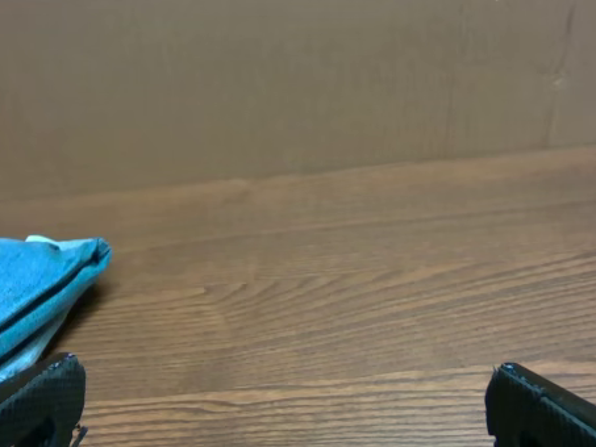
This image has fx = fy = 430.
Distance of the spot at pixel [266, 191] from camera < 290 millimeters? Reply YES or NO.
NO
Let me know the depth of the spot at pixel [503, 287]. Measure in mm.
around 368 millimeters
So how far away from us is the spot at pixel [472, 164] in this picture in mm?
around 589 millimeters
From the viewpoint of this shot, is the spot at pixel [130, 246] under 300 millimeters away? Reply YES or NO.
NO
